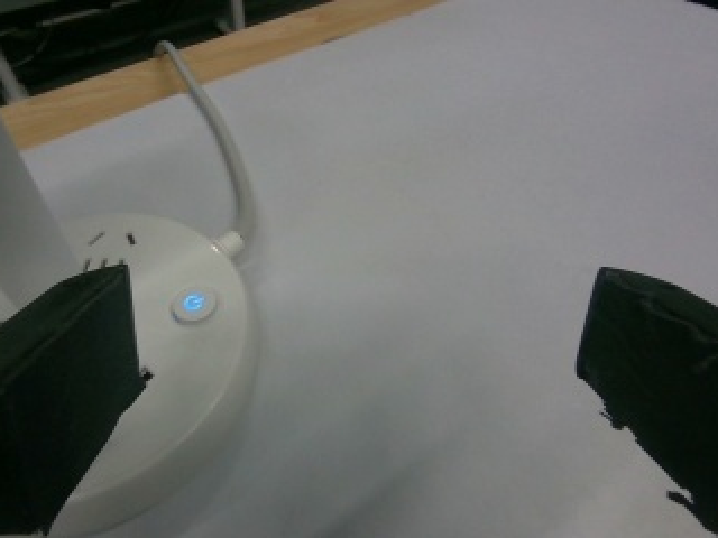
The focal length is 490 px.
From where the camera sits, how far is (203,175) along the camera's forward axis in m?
0.251

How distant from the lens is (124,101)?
0.320 m

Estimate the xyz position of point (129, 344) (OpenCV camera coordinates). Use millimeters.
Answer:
(-42, 14, 86)

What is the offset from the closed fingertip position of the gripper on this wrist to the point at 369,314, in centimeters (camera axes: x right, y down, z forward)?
(0.5, 1.2, 8.8)

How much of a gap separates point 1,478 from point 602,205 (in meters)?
0.269

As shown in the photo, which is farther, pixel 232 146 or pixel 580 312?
pixel 232 146

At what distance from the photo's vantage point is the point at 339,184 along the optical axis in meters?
0.254

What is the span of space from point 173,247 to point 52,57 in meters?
1.730

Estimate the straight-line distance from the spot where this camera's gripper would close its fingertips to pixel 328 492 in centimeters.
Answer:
7.8

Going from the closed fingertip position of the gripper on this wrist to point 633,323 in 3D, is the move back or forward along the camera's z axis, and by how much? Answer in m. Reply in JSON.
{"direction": "back", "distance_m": 0.031}

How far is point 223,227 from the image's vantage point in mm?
228

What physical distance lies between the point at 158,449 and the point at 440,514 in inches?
3.49

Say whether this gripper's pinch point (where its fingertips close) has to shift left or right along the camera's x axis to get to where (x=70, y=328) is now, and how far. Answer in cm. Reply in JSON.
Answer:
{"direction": "left", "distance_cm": 4.2}

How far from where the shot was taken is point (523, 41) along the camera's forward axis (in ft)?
1.237

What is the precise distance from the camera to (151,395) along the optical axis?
0.462 ft

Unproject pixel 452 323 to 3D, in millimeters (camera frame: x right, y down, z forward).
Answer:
(37, 22, 202)

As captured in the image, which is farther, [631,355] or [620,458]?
[620,458]

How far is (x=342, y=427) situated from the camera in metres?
0.170

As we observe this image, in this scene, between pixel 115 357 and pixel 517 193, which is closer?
pixel 115 357

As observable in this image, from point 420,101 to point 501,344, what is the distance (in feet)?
0.584

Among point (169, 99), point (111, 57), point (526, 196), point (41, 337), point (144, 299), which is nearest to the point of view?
point (41, 337)

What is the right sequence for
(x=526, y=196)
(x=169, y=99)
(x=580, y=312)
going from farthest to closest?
1. (x=169, y=99)
2. (x=526, y=196)
3. (x=580, y=312)

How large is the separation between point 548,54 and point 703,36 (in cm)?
13.0

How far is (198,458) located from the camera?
14.4 cm

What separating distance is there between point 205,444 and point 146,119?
0.702ft

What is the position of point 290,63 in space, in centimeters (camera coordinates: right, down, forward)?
(-4.8, -14.3, 33.3)

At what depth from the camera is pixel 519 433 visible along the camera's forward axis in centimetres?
17.4
